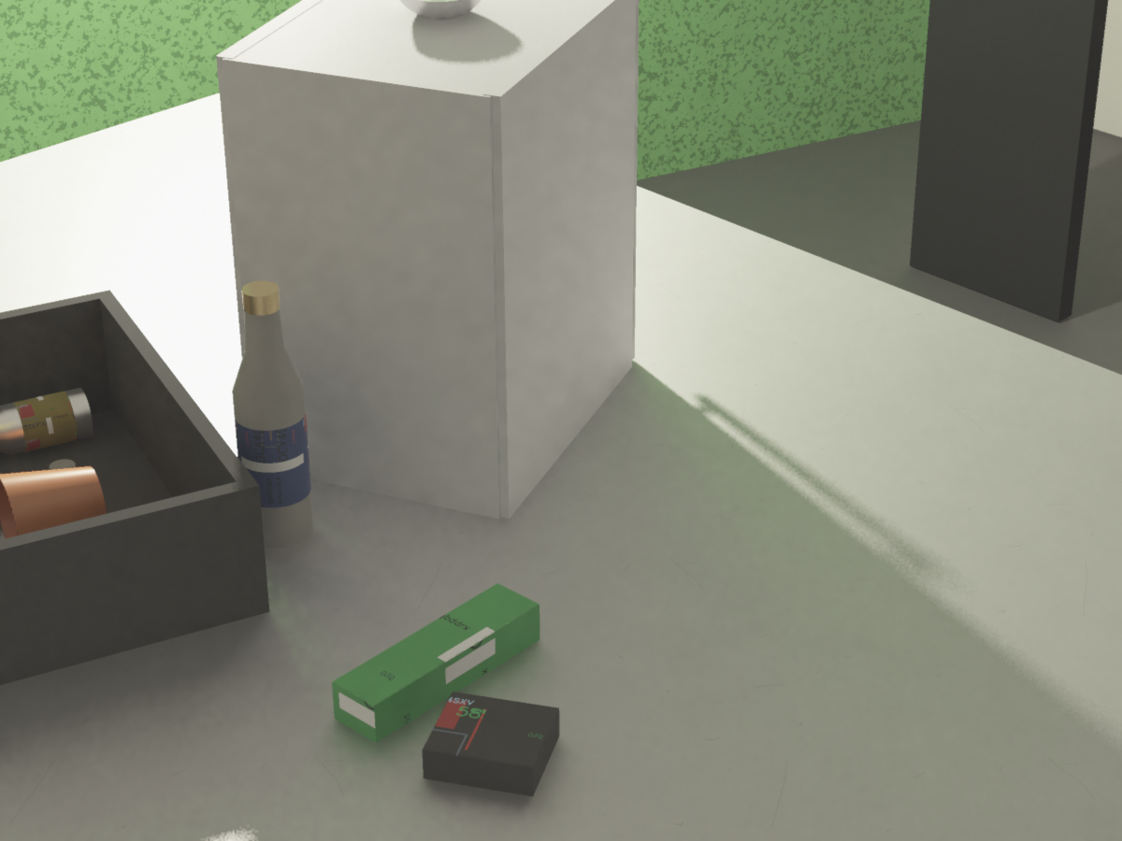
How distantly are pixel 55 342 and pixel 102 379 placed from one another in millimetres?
62

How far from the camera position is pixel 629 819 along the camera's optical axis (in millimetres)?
1607

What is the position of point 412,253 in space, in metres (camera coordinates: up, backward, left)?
(0.138, -1.870, 0.123)

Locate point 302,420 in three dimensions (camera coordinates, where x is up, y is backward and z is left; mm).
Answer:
(0, -1886, 216)

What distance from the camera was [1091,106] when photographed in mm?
3944

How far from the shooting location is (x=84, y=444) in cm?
207.6

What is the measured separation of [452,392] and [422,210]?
0.17m

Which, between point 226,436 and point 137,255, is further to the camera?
point 137,255

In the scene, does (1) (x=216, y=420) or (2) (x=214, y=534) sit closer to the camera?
(2) (x=214, y=534)

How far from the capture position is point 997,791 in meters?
1.63

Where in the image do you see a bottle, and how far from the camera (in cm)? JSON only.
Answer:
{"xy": [273, 420], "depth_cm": 186.5}

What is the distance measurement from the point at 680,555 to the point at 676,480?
0.12m

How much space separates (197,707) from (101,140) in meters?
1.18

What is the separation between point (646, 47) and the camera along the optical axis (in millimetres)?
4591

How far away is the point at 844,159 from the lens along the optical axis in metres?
4.82

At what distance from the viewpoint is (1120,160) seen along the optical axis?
4804 millimetres

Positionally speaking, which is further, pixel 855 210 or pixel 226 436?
pixel 855 210

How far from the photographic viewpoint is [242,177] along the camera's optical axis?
1900mm
